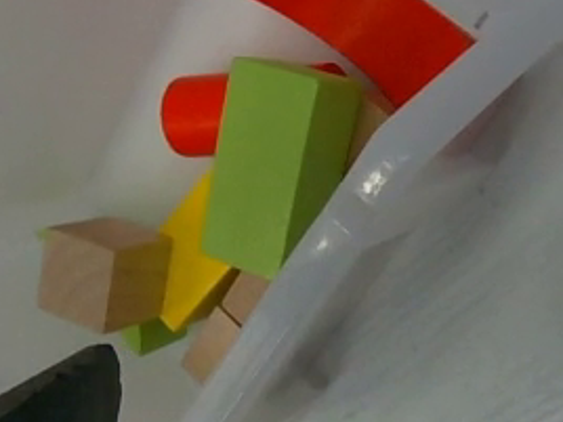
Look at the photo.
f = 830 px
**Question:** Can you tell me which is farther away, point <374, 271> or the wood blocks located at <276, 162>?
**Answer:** Point <374, 271>

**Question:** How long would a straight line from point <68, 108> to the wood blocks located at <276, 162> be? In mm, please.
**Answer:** 95 millimeters

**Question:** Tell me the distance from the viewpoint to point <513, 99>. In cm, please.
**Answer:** 21 centimeters

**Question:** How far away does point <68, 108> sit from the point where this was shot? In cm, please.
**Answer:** 26 centimeters

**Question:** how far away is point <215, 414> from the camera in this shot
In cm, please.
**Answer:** 18 centimeters

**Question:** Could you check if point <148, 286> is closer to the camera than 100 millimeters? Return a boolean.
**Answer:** False

